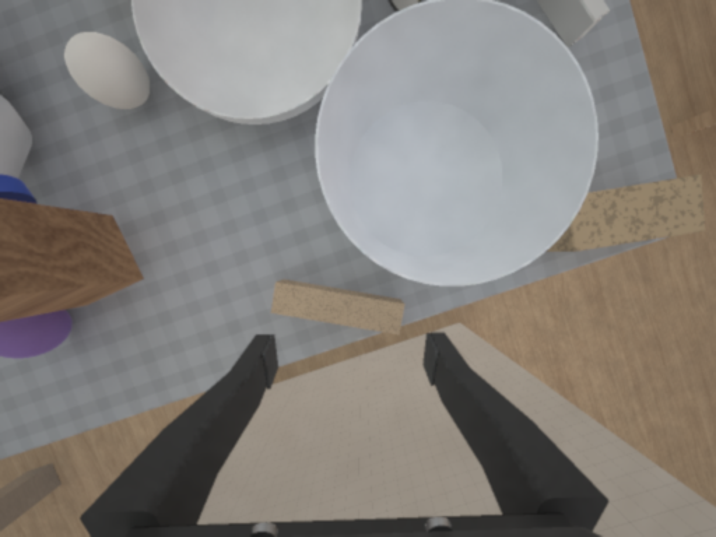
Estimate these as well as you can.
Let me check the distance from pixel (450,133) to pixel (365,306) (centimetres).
13.7
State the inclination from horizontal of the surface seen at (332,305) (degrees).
0
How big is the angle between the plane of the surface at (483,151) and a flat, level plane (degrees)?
0
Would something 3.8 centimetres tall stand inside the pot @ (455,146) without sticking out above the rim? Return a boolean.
true
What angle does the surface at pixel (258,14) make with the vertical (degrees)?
90
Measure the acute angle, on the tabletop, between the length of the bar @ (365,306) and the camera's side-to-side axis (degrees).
10
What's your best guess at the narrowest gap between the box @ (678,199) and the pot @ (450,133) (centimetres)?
2.0
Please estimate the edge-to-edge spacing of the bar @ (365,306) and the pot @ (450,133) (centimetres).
2.6
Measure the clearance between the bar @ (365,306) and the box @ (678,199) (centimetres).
11.1
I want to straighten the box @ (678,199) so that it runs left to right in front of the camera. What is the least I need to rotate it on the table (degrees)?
9
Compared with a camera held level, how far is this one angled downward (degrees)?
86
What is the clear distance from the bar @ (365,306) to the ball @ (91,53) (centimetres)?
15.3
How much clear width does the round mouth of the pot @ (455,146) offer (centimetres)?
13.5
